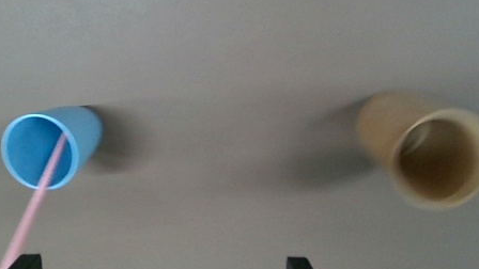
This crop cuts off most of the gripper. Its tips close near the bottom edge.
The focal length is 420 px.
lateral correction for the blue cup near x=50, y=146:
left
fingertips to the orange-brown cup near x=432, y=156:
35.4 cm
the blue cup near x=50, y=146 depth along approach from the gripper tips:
32.6 cm
